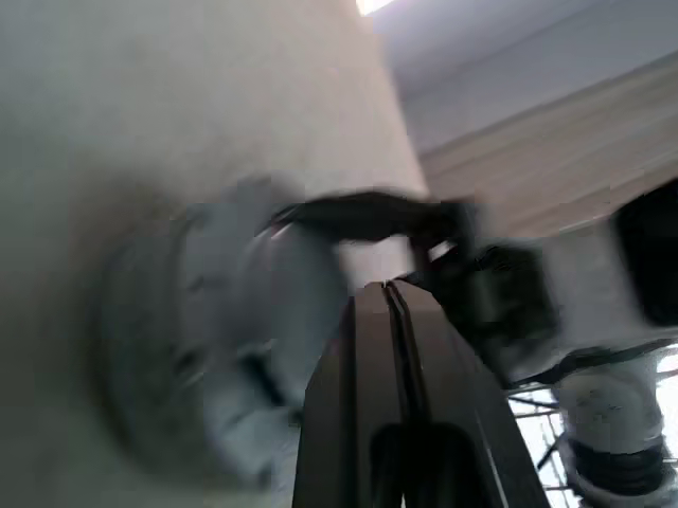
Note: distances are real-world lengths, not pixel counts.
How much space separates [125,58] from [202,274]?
0.083 metres

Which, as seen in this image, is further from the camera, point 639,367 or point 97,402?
point 639,367

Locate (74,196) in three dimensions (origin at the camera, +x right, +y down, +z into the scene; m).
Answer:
(-0.066, -0.015, 0.103)

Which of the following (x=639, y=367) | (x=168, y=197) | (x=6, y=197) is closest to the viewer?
(x=6, y=197)

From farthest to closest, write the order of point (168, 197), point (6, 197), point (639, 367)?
point (639, 367), point (168, 197), point (6, 197)

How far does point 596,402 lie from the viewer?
25.2 cm

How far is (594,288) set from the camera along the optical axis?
0.150 meters

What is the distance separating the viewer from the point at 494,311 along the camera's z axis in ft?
0.495

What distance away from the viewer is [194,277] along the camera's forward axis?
0.097 metres

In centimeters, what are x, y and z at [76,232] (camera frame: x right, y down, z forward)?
(-6.5, -0.6, 10.1)

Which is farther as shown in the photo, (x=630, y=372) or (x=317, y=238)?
(x=630, y=372)

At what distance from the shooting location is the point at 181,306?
0.093m

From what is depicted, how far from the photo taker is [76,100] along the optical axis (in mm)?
110

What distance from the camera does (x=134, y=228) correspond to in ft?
0.386

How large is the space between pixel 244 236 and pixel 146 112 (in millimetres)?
60

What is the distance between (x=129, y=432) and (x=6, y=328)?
1.42 inches

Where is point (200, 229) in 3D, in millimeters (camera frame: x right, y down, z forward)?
(-35, -7, 103)

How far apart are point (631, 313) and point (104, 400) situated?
16.9 centimetres

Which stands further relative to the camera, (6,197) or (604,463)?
(604,463)

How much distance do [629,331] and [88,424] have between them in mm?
172

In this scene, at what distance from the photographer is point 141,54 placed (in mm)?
138

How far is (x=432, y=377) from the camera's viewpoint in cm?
6.3
